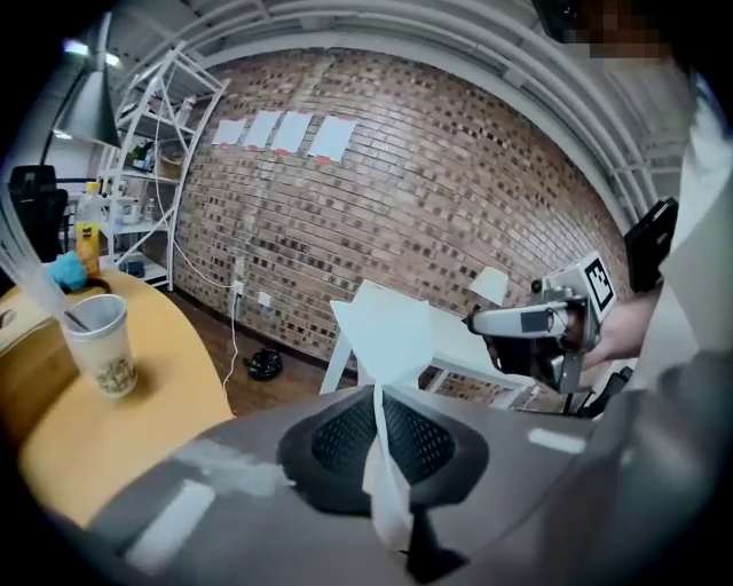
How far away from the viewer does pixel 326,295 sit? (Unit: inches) Approx. 43.1 inches.
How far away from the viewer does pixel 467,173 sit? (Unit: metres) Approx. 0.830 metres.
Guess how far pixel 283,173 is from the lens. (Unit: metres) Approx. 0.882 metres.
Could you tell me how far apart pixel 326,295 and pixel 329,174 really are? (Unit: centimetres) Approx. 75.3 centimetres.
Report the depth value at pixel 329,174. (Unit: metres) Approx. 0.882 metres.
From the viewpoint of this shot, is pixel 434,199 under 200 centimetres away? Yes.
